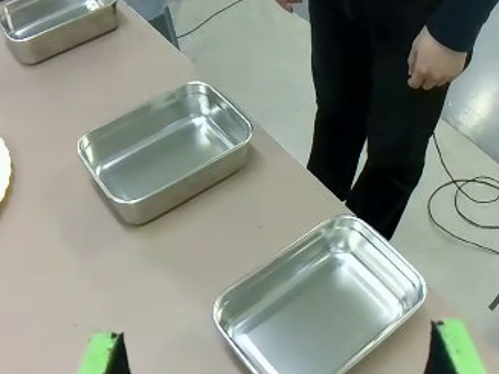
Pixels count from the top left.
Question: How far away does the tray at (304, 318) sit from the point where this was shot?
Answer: approx. 54.4 centimetres

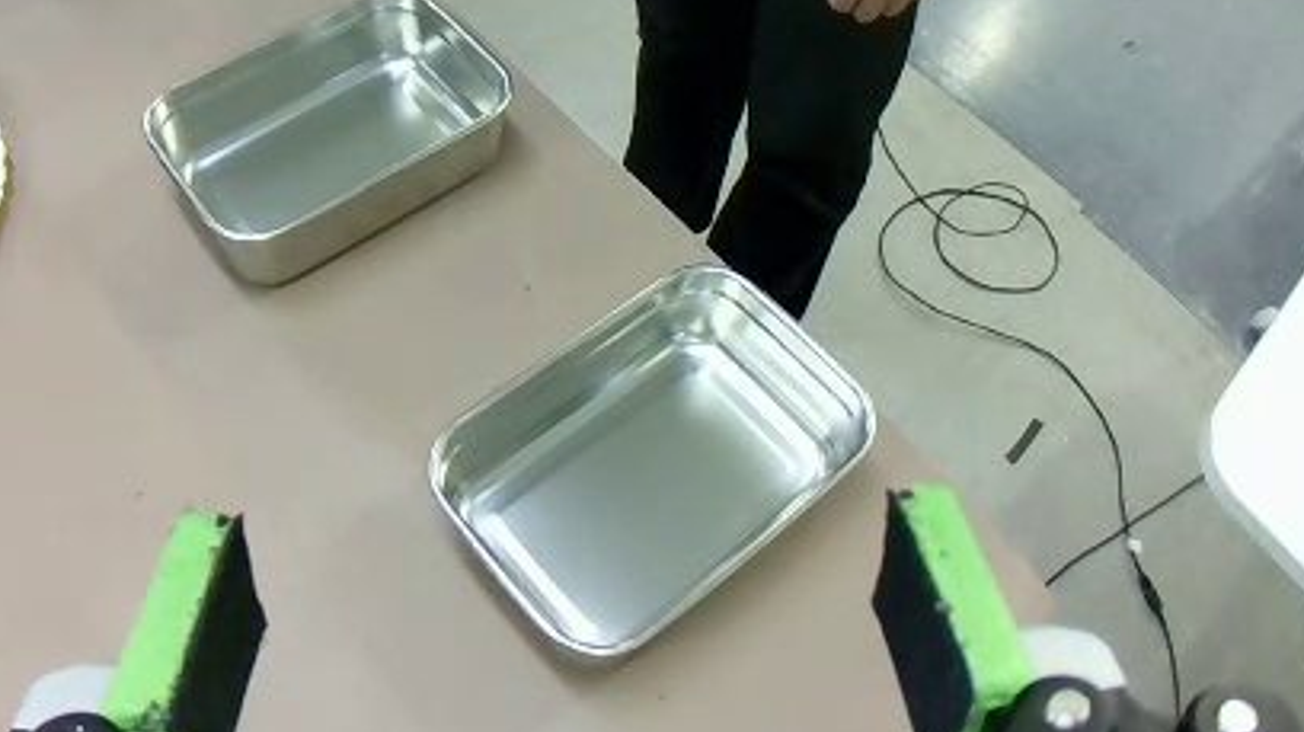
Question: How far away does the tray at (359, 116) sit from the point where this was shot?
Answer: approx. 68.3 centimetres

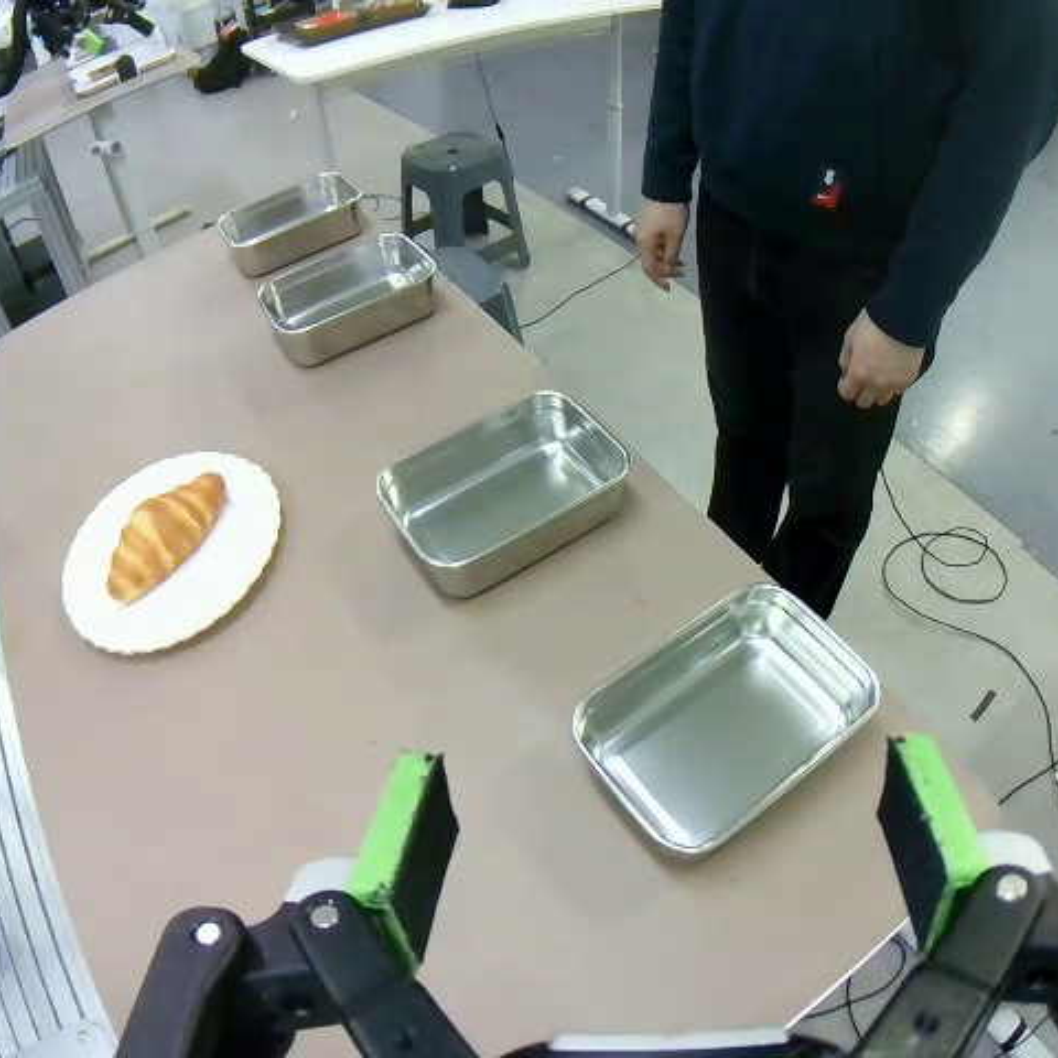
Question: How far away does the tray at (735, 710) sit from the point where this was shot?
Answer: approx. 55.6 centimetres

